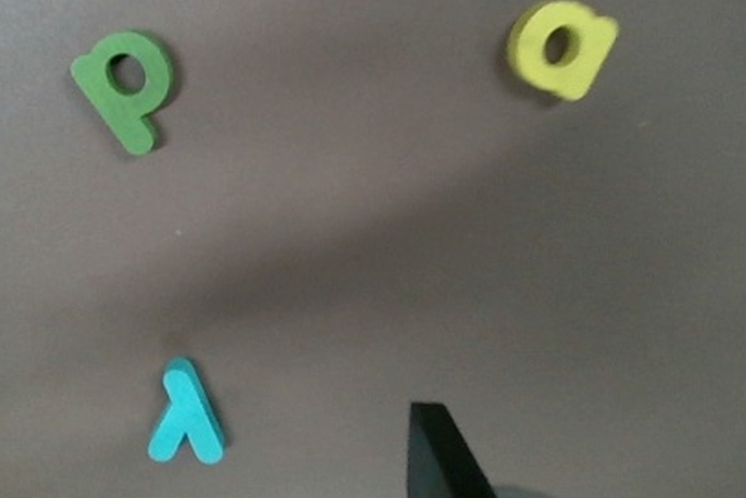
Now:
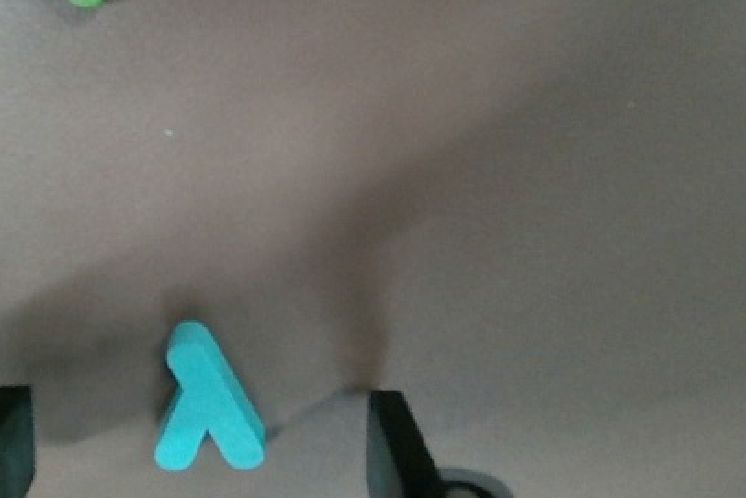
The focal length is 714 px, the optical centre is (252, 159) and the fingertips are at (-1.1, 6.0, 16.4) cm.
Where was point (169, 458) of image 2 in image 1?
[158, 452]
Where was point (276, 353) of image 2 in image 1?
[236, 382]
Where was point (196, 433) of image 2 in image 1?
[178, 435]
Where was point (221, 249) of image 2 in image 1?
[205, 309]
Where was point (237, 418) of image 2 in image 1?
[207, 426]
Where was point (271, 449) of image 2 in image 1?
[228, 450]
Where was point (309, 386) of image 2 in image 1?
[257, 406]
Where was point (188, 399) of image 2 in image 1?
[174, 411]
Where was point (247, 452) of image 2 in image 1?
[211, 451]
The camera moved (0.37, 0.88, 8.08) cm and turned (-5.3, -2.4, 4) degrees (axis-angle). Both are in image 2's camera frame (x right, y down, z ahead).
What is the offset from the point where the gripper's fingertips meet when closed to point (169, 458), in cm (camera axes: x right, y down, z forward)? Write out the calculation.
Same point in image 1: (158, 452)
Lens distortion: small
Without the rotation = (158, 452) rotated by (5.3, 2.4, -4) degrees = (208, 381)
Disparity in y = 381 − 458 = -77 px
Pixels from centre = 381 − 159 = 222 px
Depth = (focal length × move down − pixels from centre × move ahead) ÷ disparity = (714 × 0.88 − 222 × 8.08) ÷ (-77) = (628.32 − 1793.76) ÷ (-77) = -1165.44 ÷ (-77) = 15.1 cm
Right of the camera = (x − centre x) × depth ÷ focal length = (169 − 252) × 15.1 ÷ 714 = -1.8 cm
Down from the camera = (y − centre y) × depth ÷ focal length = (458 − 159) × 15.1 ÷ 714 = 6.3 cm
Offset = (right, down, depth) − fingertips = (-1.8, 6.3, 15.1) − (-1.1, 6.0, 16.4) = (-0.7, 0.3, -1.3) cm
Would closing now pinch that exact spot? yes
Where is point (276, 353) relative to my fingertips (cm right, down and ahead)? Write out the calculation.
Same point in image 1: (236, 382)
Lens distortion: small
Without the rotation = (236, 382) rotated by (5.3, 2.4, -4) degrees = (279, 311)
Disparity in y = 311 − 353 = -42 px
Pixels from centre = 311 − 159 = 152 px
Depth = (focal length × move down − pixels from centre × move ahead) ÷ disparity = (714 × 0.88 − 152 × 8.08) ÷ (-42) = (628.32 − 1228.16) ÷ (-42) = -599.84 ÷ (-42) = 14.3 cm
Right of the camera = (x − centre x) × depth ÷ focal length = (276 − 252) × 14.3 ÷ 714 = 0.5 cm
Down from the camera = (y − centre y) × depth ÷ focal length = (353 − 159) × 14.3 ÷ 714 = 3.9 cm
Offset = (right, down, depth) − fingertips = (0.5, 3.9, 14.3) − (-1.1, 6.0, 16.4) = (1.6, -2.1, -2.1) cm
Would closing now pinch that exact spot? no
